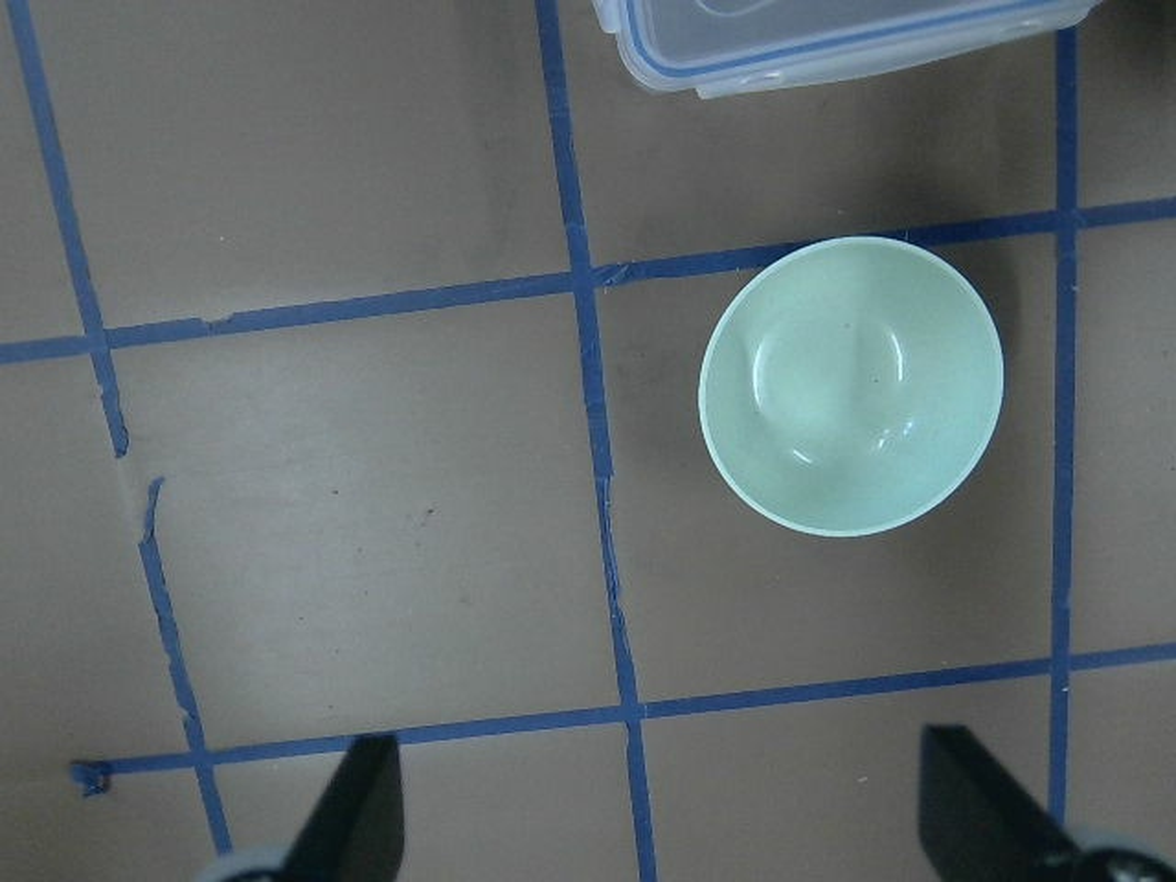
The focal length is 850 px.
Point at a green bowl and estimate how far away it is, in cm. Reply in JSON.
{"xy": [849, 384], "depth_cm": 43.3}
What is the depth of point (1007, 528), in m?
0.46
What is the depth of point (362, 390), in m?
0.44
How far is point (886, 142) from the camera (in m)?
0.41
